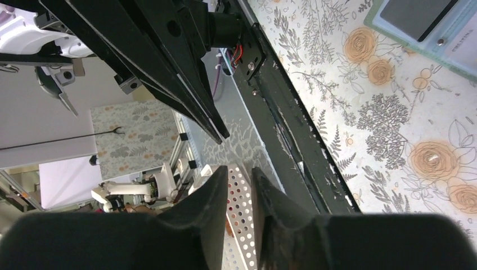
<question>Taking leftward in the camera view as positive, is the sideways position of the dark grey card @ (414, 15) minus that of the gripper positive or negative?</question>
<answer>Negative</answer>
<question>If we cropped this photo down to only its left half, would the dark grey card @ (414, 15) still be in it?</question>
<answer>No</answer>
